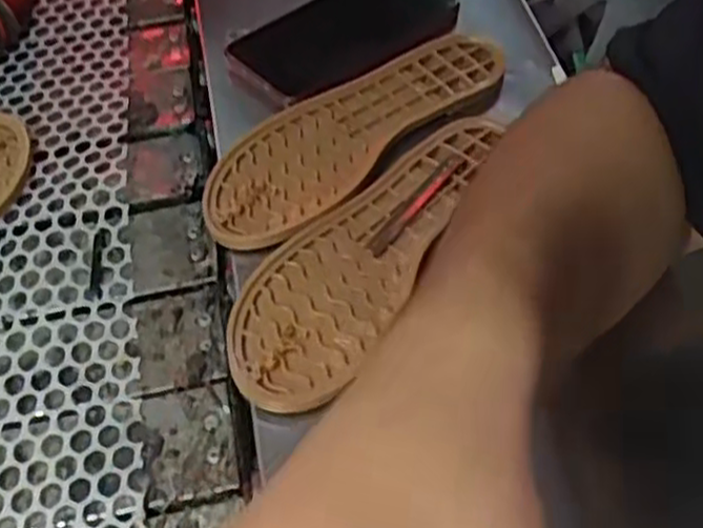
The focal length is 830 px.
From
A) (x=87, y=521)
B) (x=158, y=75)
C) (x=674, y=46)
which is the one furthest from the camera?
(x=158, y=75)

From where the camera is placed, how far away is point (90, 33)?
25.90 inches

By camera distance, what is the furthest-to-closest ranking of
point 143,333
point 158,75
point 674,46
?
point 158,75 → point 143,333 → point 674,46

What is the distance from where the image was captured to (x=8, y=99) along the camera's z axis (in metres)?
0.60

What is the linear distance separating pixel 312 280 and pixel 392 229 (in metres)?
0.06

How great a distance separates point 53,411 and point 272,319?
12.7cm

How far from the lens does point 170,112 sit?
1.933 feet

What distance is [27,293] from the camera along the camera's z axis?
48.8 cm

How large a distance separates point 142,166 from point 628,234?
0.34m

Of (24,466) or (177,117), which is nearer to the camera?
(24,466)

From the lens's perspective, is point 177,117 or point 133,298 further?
point 177,117

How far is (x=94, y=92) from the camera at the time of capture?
60.7cm

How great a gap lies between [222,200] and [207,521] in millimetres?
190

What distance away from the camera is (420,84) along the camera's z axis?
565 millimetres

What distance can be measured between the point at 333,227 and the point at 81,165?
18.6cm

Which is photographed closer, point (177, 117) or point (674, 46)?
point (674, 46)

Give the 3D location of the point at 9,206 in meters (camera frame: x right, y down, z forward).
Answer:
(-0.217, -0.036, 0.533)

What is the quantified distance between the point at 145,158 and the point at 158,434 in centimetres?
20.3

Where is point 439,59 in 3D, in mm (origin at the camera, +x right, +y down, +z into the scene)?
(62, -142, 577)

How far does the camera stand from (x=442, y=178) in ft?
1.63

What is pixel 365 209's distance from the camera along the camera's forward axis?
492mm

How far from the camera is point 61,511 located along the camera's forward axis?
0.41 meters

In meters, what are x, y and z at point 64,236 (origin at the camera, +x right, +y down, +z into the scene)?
(-0.176, -0.017, 0.514)
